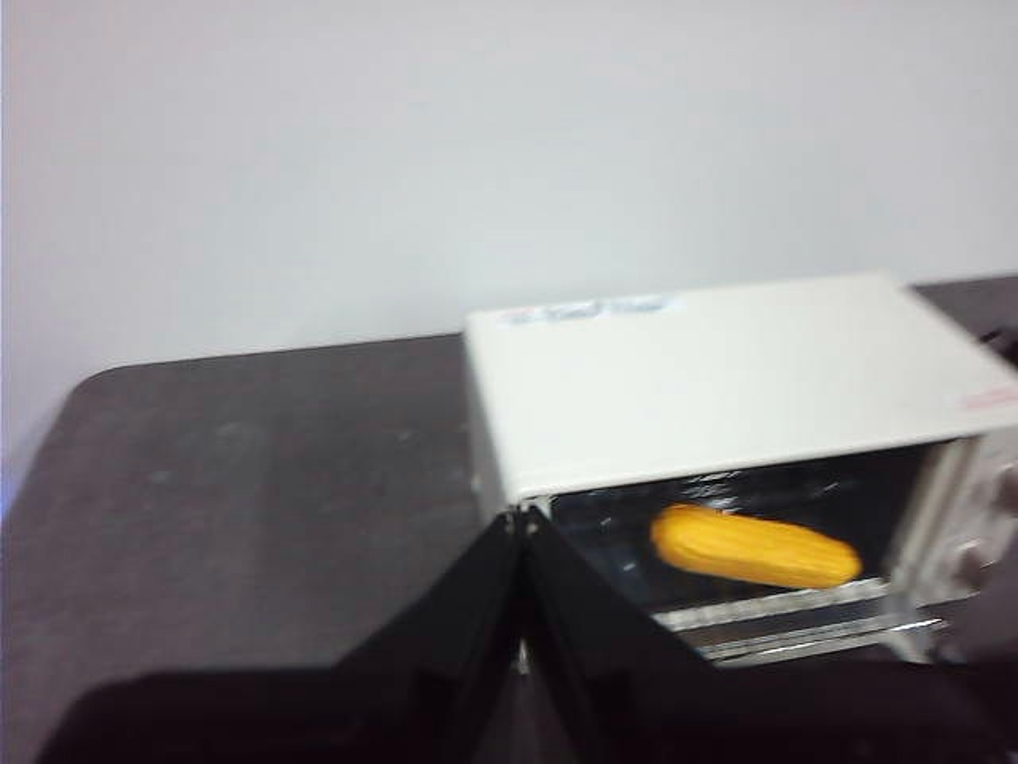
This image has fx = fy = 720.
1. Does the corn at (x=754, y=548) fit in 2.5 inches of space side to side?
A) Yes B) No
A
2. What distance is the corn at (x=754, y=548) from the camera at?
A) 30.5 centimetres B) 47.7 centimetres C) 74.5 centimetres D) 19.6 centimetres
B
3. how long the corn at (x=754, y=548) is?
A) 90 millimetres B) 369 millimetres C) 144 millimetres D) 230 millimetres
C
